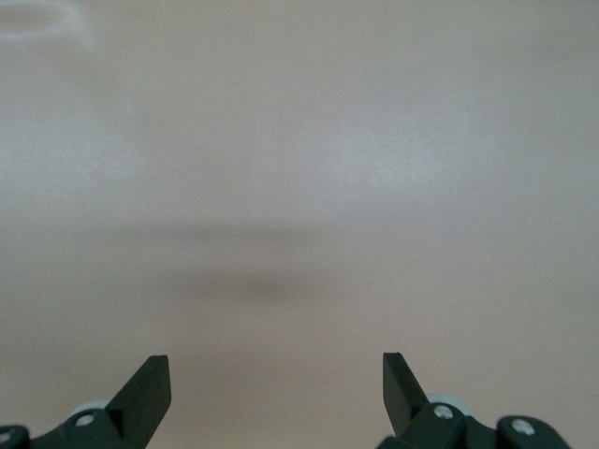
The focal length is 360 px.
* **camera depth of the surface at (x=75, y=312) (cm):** 64
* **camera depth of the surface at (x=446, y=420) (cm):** 10
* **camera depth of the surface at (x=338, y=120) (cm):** 57
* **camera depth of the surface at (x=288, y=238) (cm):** 60
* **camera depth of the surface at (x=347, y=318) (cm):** 60
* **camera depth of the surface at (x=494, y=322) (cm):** 59
